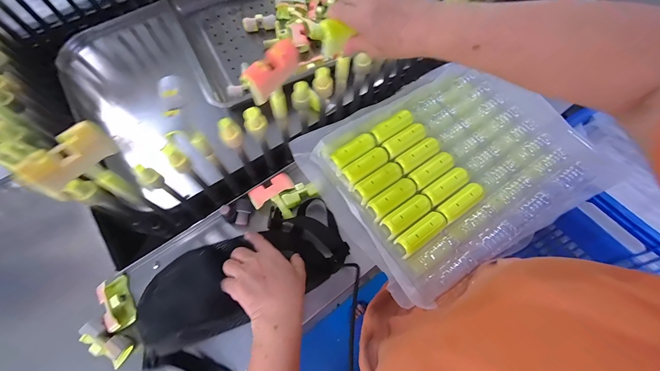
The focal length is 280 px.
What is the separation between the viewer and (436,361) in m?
0.24

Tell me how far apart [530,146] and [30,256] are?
102.8cm

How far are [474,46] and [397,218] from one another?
221 mm

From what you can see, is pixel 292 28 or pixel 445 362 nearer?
pixel 445 362

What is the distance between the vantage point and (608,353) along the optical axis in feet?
0.59

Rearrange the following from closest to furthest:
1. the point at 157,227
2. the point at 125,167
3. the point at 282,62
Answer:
the point at 282,62 → the point at 157,227 → the point at 125,167

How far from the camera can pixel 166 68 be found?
0.84 m

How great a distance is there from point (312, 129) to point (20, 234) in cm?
67.8

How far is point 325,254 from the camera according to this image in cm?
47.3

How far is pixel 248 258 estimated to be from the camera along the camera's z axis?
1.220ft

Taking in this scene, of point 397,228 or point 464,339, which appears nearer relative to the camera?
point 464,339

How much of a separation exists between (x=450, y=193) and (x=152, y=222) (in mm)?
489

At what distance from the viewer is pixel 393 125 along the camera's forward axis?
0.45 meters

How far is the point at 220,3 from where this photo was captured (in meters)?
0.73

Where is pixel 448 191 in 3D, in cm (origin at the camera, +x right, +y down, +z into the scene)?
(17.3, 1.0, 40.8)

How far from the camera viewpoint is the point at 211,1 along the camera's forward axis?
728 mm

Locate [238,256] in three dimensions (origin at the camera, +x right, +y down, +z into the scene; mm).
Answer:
(-126, 98, 383)

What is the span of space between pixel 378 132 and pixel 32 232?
780mm

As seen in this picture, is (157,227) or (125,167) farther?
(125,167)

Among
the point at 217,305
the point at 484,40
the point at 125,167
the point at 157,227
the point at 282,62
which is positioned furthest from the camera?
the point at 125,167

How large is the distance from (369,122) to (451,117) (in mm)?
149

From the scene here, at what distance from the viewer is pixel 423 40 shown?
292mm

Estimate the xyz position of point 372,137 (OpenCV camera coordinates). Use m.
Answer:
(0.068, -0.076, 0.442)
